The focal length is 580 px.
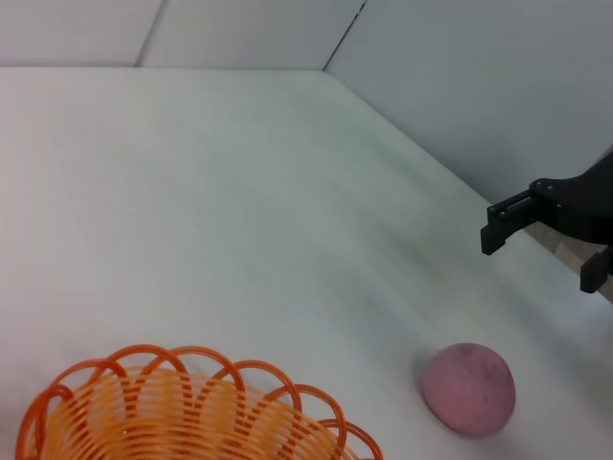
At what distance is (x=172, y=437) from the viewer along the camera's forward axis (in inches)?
11.06

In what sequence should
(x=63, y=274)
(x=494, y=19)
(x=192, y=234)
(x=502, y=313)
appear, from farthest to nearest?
(x=494, y=19), (x=502, y=313), (x=192, y=234), (x=63, y=274)

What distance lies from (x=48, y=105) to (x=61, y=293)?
0.192 m

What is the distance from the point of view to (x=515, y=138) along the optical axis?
78.7 cm

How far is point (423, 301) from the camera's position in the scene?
523 millimetres

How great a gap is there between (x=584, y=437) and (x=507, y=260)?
0.798 ft

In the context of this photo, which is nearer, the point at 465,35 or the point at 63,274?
the point at 63,274

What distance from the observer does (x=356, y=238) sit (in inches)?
21.56

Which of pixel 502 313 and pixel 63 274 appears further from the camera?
pixel 502 313

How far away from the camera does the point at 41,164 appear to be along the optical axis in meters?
0.406

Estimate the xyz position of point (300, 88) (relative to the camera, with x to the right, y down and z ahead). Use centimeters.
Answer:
(0.0, -19.3, 78.3)

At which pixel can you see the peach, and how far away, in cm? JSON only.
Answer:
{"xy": [468, 389], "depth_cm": 40.3}

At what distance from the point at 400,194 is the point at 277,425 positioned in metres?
0.427

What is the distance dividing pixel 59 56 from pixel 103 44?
42 millimetres

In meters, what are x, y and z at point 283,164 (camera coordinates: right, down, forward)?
(-0.016, -0.069, 0.587)

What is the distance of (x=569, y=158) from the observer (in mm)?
763

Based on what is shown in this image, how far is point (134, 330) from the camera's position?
1.115ft

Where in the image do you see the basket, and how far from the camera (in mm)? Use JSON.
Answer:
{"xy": [183, 407], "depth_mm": 286}

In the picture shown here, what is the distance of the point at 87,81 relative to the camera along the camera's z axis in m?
0.512
